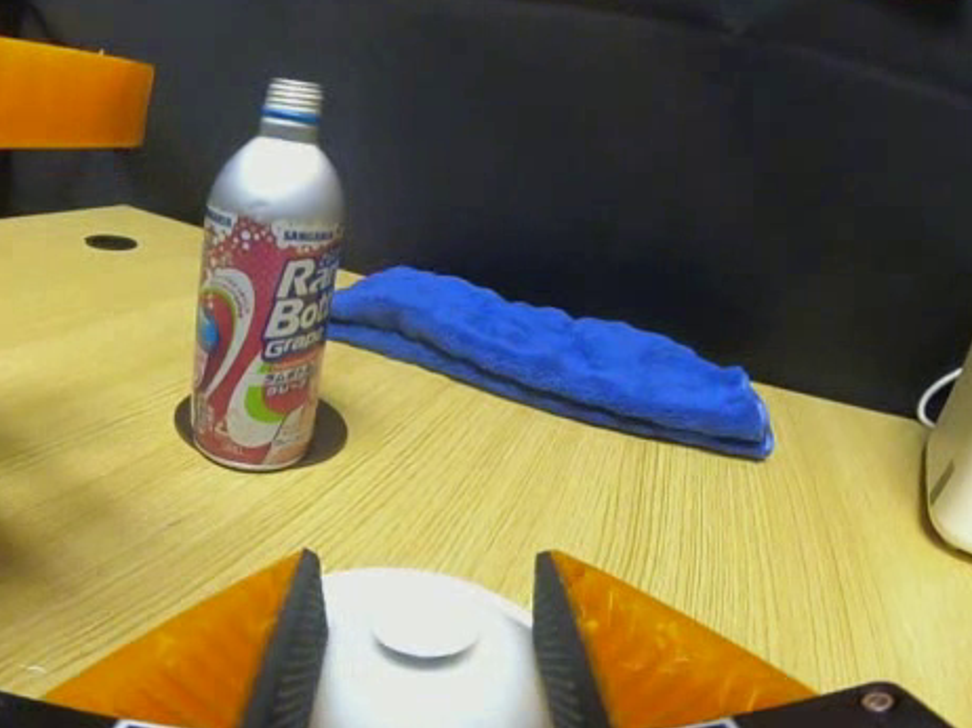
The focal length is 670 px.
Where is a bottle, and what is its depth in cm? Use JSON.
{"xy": [272, 217], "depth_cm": 27.0}
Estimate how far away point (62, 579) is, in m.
0.21
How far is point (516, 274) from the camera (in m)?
0.63
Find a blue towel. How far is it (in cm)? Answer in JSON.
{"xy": [609, 375], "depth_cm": 46.1}
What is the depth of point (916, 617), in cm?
22.2
